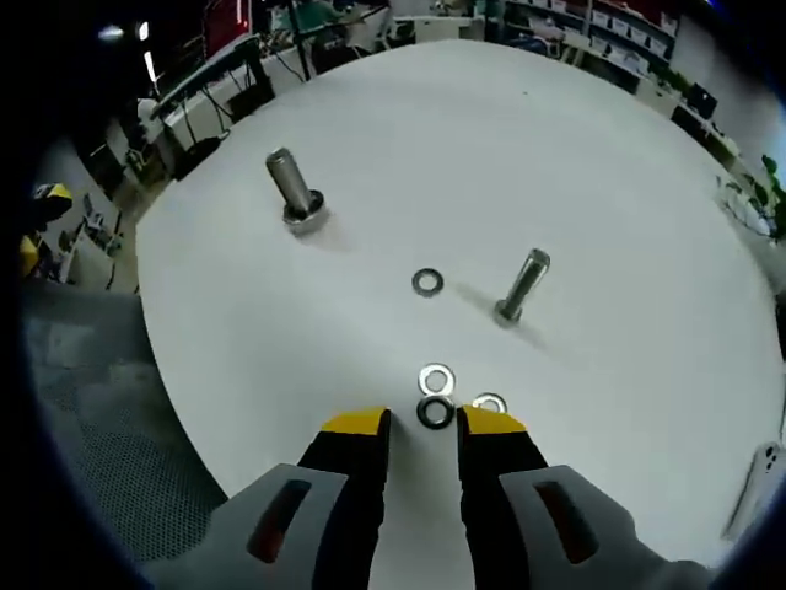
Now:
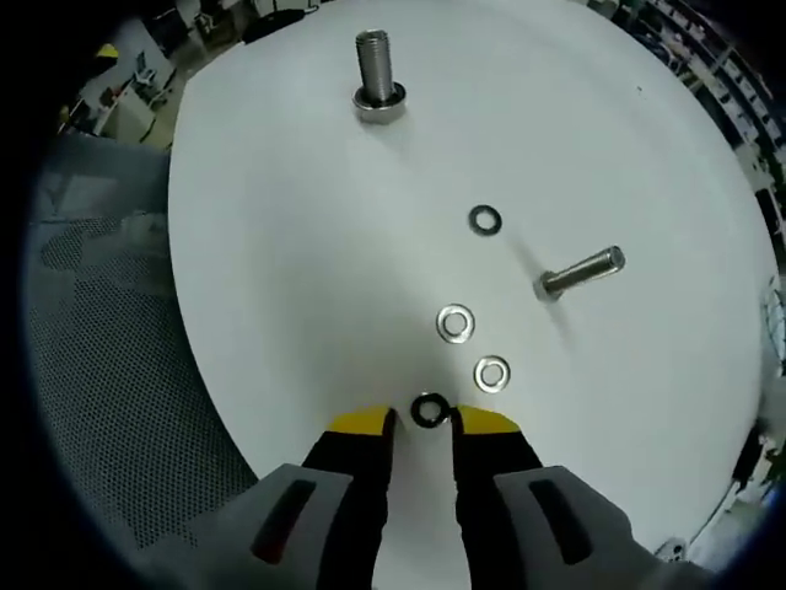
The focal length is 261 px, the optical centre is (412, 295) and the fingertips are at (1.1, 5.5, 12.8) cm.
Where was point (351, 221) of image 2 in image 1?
[314, 324]
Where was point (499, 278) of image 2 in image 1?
[459, 326]
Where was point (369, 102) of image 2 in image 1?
[296, 216]
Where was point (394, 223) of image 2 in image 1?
[351, 313]
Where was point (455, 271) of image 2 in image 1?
[417, 335]
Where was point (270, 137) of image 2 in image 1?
[222, 269]
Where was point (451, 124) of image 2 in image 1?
[370, 209]
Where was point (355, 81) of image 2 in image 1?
[279, 201]
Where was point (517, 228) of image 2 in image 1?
[457, 274]
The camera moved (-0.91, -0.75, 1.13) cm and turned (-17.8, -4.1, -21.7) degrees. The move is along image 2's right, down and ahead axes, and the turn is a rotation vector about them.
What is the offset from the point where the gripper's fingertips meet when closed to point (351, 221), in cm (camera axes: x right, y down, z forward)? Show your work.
Same point in image 1: (314, 324)
Lens distortion: too large to triangulate
Depth ≈ 14.0 cm
Right of the camera ≈ -3.4 cm
Down from the camera ≈ -4.1 cm
Offset = (right, down, depth) − fingertips = (-3.4, -4.1, 14.0) − (1.1, 5.5, 12.8) = (-4.5, -9.6, 1.2) cm
Would closing now pinch that exact spot? no
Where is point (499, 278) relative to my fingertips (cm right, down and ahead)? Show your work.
Same point in image 1: (459, 326)
Lens distortion: too large to triangulate
Depth ≈ 13.3 cm
Right of the camera ≈ 4.6 cm
Down from the camera ≈ -0.9 cm
Offset = (right, down, depth) − fingertips = (4.6, -0.9, 13.3) − (1.1, 5.5, 12.8) = (3.5, -6.4, 0.5) cm
Would closing now pinch that exact spot? no
